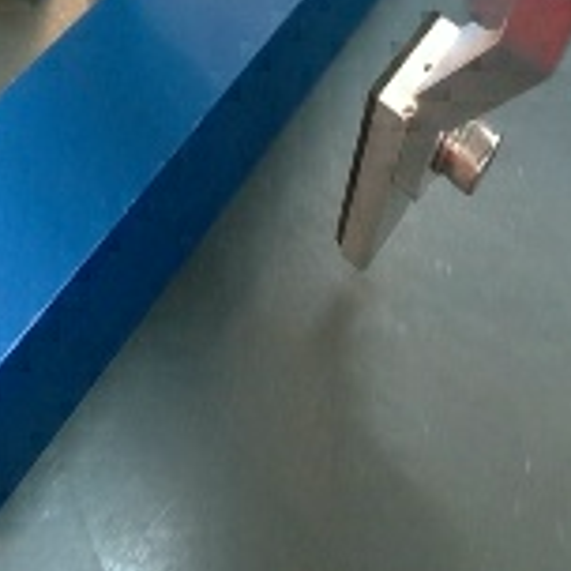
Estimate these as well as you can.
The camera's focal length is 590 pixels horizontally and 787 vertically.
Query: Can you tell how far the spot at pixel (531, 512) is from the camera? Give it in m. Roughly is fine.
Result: That's 0.14m.
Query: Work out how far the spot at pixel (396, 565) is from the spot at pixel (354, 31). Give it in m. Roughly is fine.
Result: The distance is about 0.12m.
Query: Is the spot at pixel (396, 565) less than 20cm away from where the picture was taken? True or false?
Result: True
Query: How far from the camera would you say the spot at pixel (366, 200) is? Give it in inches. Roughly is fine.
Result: 5in or so.
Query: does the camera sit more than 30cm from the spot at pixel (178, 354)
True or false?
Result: False
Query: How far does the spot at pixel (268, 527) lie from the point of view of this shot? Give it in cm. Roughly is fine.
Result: Roughly 13cm.
